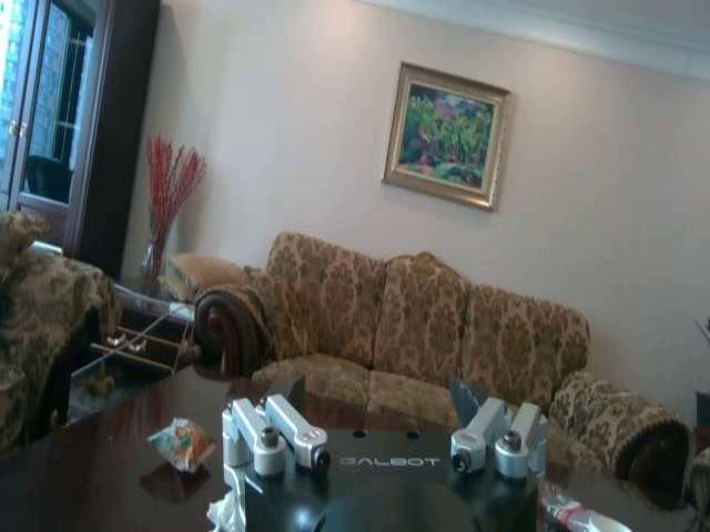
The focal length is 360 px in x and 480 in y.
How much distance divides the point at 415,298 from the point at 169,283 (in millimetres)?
1513

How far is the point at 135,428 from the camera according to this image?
71.6 centimetres

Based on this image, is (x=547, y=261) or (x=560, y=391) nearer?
(x=560, y=391)

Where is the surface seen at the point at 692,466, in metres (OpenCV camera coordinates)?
(1.347, 0.600, 1.457)

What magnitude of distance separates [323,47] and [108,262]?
190.4cm

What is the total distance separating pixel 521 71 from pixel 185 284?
2.470 metres

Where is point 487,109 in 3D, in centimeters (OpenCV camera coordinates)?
(89.3, -84.5, 253.2)

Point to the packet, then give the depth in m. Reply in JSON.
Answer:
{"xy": [183, 441], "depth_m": 0.658}

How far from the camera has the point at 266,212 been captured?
260.4 cm

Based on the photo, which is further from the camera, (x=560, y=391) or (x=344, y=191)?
(x=344, y=191)

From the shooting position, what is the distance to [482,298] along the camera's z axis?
2.252 meters

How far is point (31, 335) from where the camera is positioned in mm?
1100

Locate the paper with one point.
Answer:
(229,512)

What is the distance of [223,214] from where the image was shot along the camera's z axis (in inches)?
103.07

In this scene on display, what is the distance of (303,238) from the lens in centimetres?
231.6

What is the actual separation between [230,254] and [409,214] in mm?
1310

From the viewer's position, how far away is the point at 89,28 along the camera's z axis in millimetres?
2284

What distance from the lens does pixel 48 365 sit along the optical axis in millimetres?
1083
